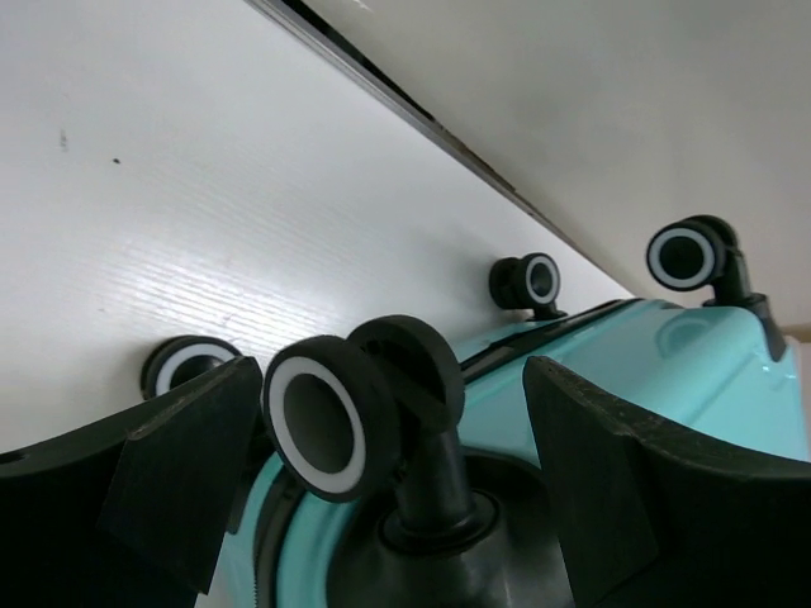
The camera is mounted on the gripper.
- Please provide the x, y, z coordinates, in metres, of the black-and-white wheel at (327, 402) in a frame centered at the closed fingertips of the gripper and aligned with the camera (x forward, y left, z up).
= (0.004, 0.019, -0.012)
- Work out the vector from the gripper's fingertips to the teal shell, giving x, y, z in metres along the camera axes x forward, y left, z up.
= (0.114, -0.161, -0.014)
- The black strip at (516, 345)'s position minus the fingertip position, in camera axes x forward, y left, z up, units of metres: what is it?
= (0.168, -0.074, -0.006)
